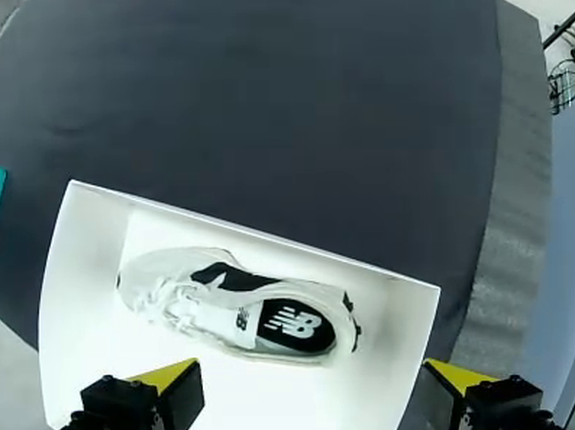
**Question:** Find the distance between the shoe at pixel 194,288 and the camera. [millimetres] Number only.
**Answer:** 293

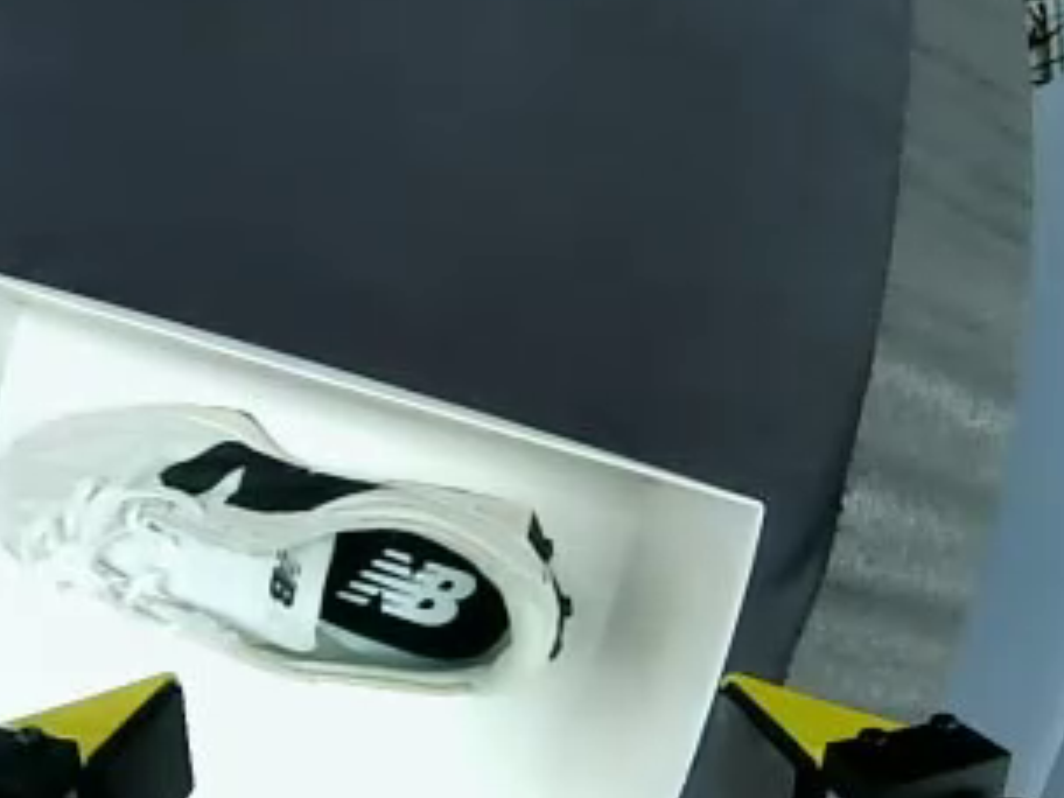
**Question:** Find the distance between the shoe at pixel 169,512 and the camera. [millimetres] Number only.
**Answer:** 290

